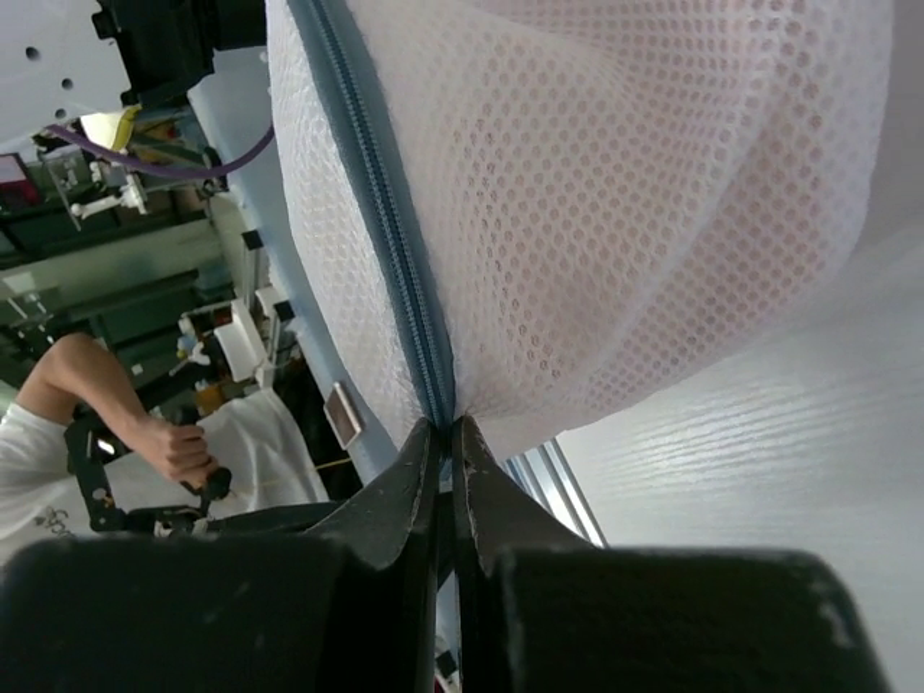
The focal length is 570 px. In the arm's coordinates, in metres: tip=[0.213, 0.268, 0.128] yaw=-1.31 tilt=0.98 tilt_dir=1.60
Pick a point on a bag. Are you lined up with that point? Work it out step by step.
Bag: pixel (556, 202)
Going straight down, the gripper lands at: (718, 294)
Offset right in the image ~ -0.003 m
Offset up in the image ~ 0.054 m
Image right, in the arm's axes = (cos(yaw), sin(yaw)) = (cos(-1.31), sin(-1.31)) = (0.258, -0.966)
Image up, in the arm's axes = (-sin(yaw), cos(yaw)) = (0.966, 0.258)
Move = offset right * image right + offset up * image up = -0.003 * (0.258, -0.966) + 0.054 * (0.966, 0.258) = (0.051, 0.017) m
New position = tip + move = (0.213, 0.268) + (0.051, 0.017) = (0.264, 0.285) m
Distance to move = sqrt(0.051**2 + 0.017**2) = 0.054 m
Lined up (within 0.02 m)? 0.054 >= 0.02, so no
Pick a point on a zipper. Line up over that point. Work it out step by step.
Zipper: pixel (402, 253)
Going straight down, the gripper lands at: (718, 294)
Offset right in the image ~ -0.012 m
Offset up in the image ~ 0.047 m
Image right, in the arm's axes = (cos(yaw), sin(yaw)) = (cos(-1.31), sin(-1.31)) = (0.258, -0.966)
Image up, in the arm's axes = (-sin(yaw), cos(yaw)) = (0.966, 0.258)
Move = offset right * image right + offset up * image up = -0.012 * (0.258, -0.966) + 0.047 * (0.966, 0.258) = (0.042, 0.024) m
New position = tip + move = (0.213, 0.268) + (0.042, 0.024) = (0.255, 0.292) m
Distance to move = sqrt(0.042**2 + 0.024**2) = 0.048 m
Lined up already (within 0.02 m)? 0.048 >= 0.02, so no
